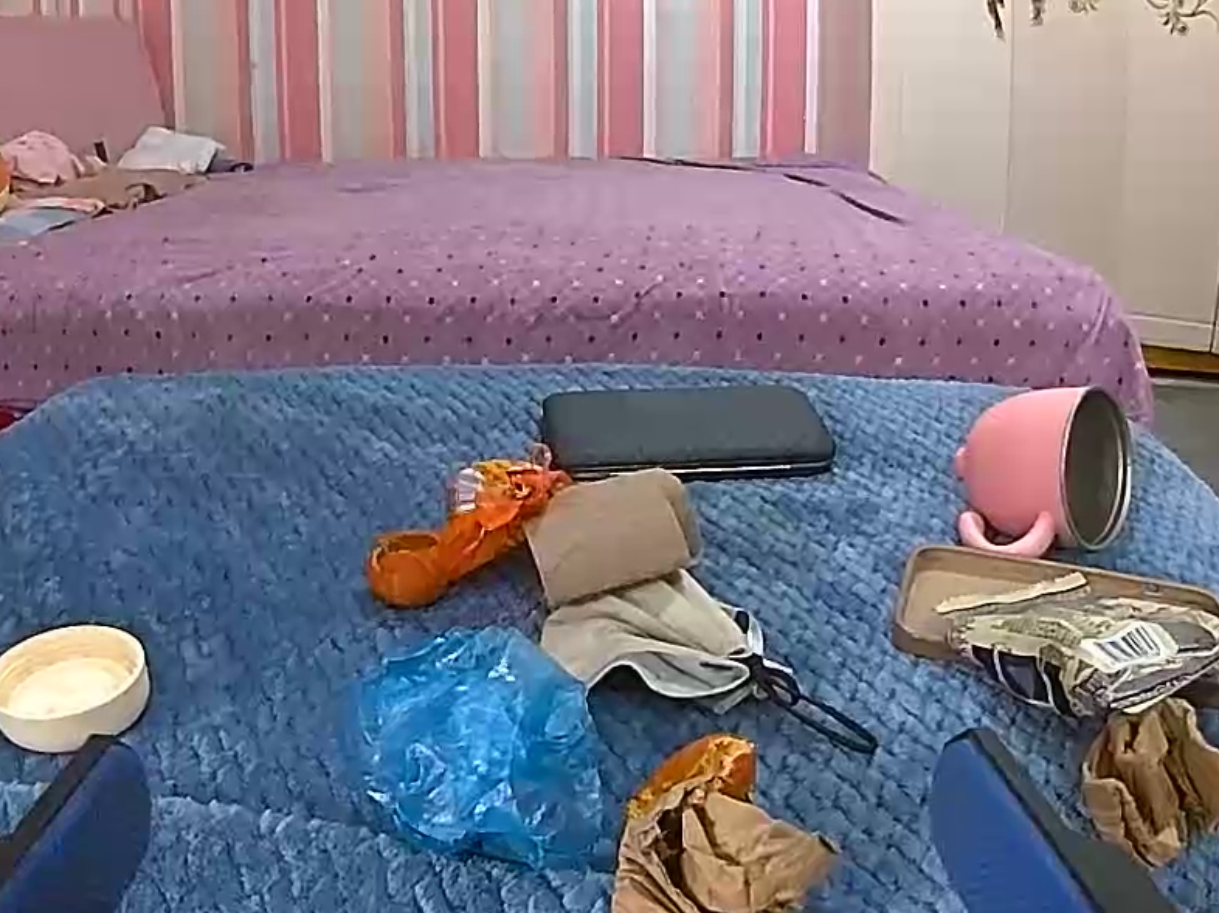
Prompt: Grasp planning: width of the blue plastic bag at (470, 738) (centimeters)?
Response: 6.6 cm

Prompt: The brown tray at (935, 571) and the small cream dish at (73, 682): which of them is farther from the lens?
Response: The brown tray

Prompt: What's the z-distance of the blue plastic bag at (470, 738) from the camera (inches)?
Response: 9.5 in

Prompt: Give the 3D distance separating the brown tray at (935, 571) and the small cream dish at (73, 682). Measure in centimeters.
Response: 35.4 cm

